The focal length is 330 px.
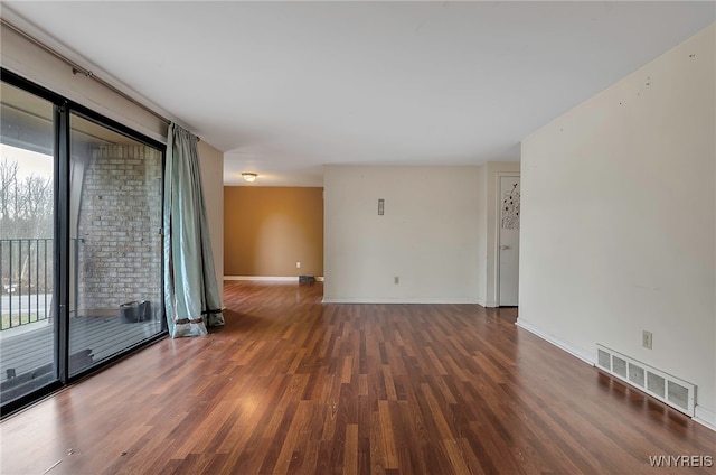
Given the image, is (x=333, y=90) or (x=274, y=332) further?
(x=274, y=332)

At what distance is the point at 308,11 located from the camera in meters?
1.77

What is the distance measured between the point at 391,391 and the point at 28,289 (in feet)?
9.22

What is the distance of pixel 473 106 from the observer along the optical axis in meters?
3.05

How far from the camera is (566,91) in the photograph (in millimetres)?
2746

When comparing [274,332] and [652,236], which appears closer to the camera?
[652,236]

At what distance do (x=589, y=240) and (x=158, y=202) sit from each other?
4.40 metres

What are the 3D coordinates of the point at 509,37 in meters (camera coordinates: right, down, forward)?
(0.92, -1.21, 1.98)

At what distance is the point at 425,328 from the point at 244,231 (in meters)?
5.69

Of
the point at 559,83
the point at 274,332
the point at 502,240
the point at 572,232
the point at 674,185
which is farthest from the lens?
the point at 502,240

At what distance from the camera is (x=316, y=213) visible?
823 cm

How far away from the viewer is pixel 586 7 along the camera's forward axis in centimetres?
172

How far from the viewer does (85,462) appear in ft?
5.24

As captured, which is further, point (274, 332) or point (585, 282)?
point (274, 332)

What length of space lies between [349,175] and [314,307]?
2270 millimetres

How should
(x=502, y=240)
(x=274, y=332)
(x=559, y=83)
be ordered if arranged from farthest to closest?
(x=502, y=240)
(x=274, y=332)
(x=559, y=83)

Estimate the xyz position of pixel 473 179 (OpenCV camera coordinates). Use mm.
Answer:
(1984, -987, 5617)

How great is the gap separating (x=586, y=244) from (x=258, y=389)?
303 cm

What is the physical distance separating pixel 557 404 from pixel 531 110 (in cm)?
254

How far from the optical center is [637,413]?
2070 millimetres

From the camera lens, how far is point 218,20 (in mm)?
1850

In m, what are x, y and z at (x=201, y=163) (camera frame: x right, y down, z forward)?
(-2.06, -0.98, 4.32)

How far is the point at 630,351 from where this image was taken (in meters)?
2.48
